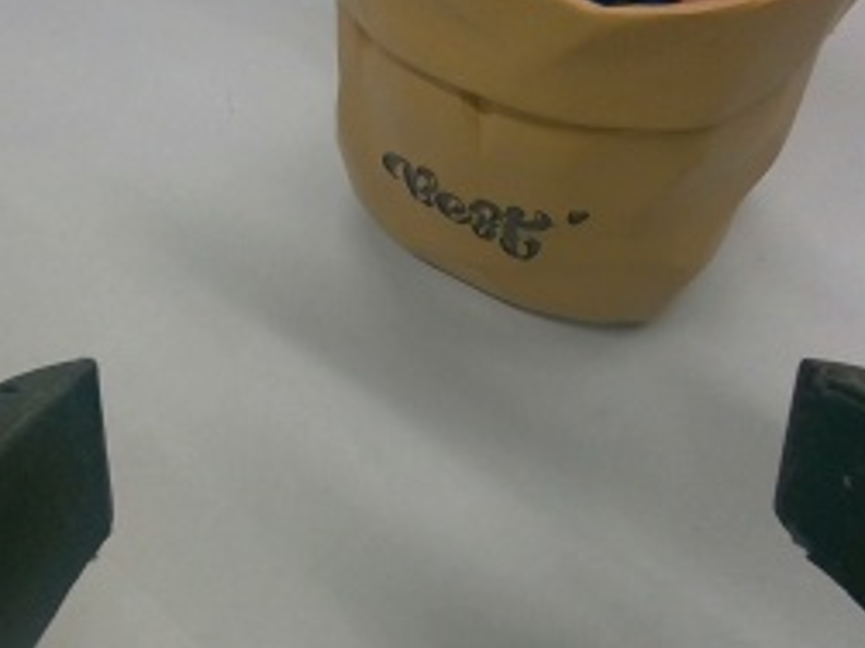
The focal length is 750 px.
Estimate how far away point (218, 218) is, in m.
0.178
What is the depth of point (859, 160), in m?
0.157
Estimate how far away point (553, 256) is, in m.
0.128
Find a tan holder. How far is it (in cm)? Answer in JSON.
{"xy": [563, 129], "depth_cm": 10.2}
